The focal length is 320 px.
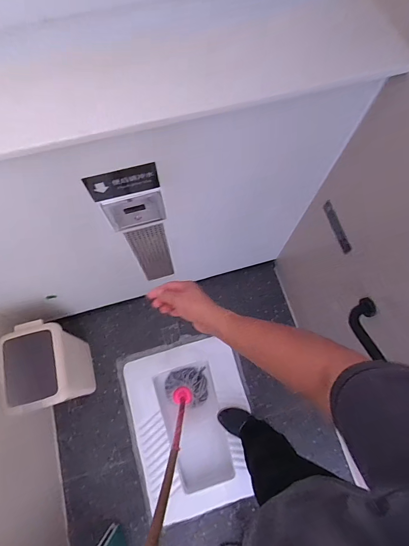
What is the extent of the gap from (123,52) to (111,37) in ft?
0.109

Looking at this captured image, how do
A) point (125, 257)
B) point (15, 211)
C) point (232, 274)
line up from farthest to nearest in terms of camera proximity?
1. point (232, 274)
2. point (125, 257)
3. point (15, 211)

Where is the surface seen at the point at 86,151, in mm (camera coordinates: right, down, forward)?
(-406, -418, 1102)

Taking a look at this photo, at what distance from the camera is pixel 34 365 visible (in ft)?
3.155

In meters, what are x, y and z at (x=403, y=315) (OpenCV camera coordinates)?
(0.423, 0.089, 0.682)

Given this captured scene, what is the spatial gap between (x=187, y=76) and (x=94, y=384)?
1092mm

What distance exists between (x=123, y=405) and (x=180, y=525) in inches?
17.45

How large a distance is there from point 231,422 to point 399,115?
105.8cm

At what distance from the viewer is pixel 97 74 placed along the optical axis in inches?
27.59

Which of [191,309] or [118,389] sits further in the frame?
[118,389]

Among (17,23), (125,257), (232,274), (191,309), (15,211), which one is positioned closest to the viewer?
(191,309)

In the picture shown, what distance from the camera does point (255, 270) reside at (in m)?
1.349

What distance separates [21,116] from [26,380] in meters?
0.717

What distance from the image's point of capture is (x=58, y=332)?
0.999 metres

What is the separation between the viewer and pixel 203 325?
1.668 feet

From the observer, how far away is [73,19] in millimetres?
648

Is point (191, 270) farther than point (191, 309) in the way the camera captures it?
Yes

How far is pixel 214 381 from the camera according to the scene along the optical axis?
4.227ft

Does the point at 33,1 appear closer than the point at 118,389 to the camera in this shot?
Yes

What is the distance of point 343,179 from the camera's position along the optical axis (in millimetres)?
747

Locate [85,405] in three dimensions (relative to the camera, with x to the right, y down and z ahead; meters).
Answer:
(-0.452, 0.502, 1.214)

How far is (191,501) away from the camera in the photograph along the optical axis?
3.667 ft

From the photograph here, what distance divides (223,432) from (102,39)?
4.004 feet
